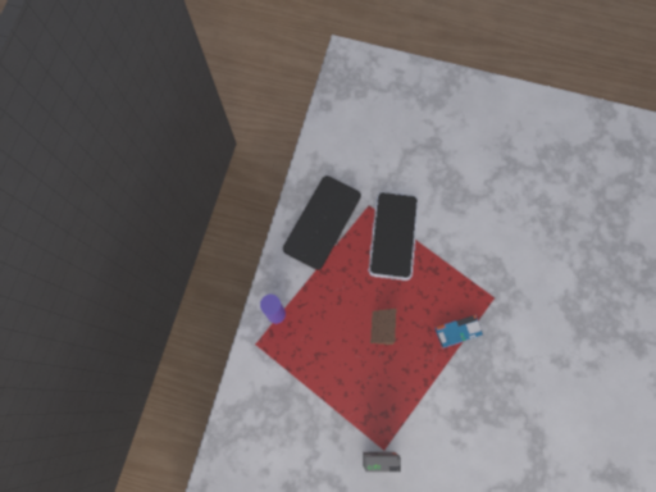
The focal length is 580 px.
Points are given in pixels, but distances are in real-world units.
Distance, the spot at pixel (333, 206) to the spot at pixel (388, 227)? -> 96 mm.
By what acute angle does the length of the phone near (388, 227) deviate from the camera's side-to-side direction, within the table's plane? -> 83 deg.
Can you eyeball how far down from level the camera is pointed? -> 75 deg.
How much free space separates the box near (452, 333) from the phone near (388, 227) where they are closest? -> 86 mm.
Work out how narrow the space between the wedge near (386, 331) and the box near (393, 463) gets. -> 157 mm.
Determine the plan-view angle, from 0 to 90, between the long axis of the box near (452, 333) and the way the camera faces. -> 74 deg.
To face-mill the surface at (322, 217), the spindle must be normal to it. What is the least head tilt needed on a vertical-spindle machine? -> 0 deg.
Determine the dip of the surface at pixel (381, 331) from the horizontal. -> 51 deg.
